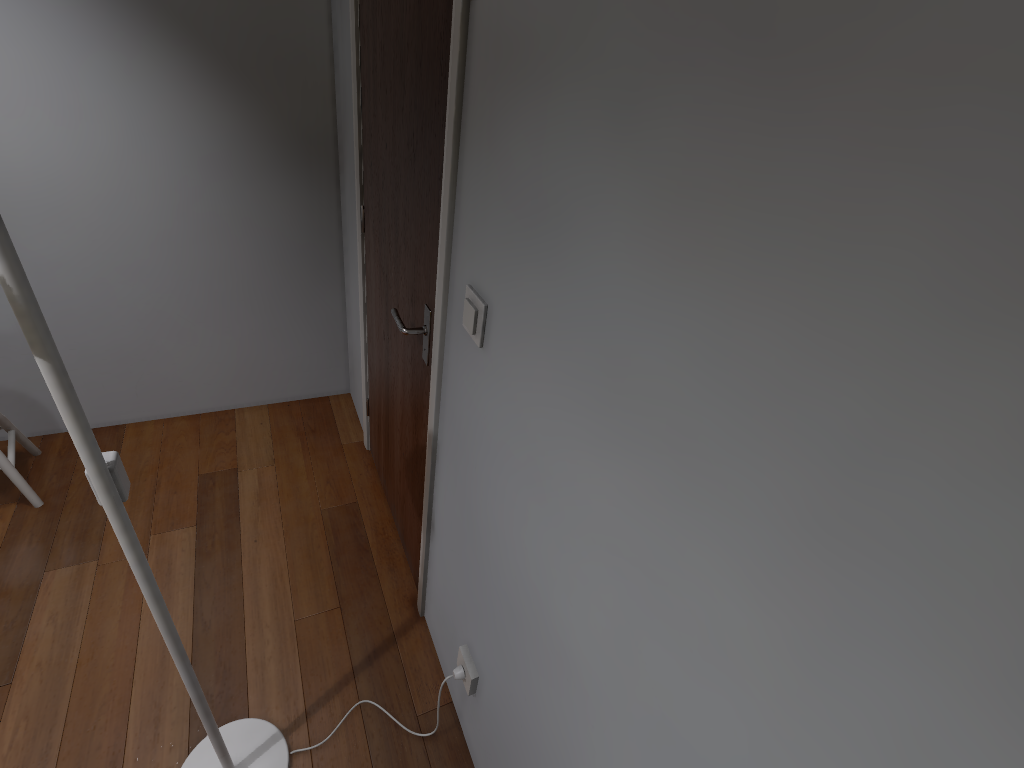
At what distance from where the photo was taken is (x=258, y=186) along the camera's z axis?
192.3 cm

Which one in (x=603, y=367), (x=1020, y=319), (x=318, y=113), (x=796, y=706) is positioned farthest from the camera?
(x=318, y=113)

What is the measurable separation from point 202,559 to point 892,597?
1.987 m

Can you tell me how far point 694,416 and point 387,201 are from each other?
1183mm

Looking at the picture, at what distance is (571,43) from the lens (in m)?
0.557

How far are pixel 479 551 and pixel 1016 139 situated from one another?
1.009 metres

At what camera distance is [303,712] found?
1.412m

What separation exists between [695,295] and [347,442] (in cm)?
211.0

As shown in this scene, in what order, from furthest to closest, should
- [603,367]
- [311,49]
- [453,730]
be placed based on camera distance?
[311,49] > [453,730] > [603,367]

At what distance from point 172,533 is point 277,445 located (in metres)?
0.532

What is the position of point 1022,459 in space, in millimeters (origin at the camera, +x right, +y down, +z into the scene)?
(265, 39, 263)

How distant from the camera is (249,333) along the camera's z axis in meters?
2.225

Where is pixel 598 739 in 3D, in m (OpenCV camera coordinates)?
(0.122, 0.503, 0.717)

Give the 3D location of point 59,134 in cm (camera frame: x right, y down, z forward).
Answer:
(-143.9, -79.3, 161.0)

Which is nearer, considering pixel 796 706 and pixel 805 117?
pixel 805 117

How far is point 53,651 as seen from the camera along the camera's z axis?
1.450 meters

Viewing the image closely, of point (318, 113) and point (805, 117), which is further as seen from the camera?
point (318, 113)

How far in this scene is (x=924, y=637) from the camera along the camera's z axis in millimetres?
316

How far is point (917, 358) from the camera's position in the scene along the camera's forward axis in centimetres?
29.9

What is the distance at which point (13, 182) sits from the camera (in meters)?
1.628

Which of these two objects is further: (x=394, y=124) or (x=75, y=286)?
(x=75, y=286)

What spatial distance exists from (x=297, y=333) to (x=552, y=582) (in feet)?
6.345

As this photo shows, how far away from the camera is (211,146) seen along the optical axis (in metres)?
1.793
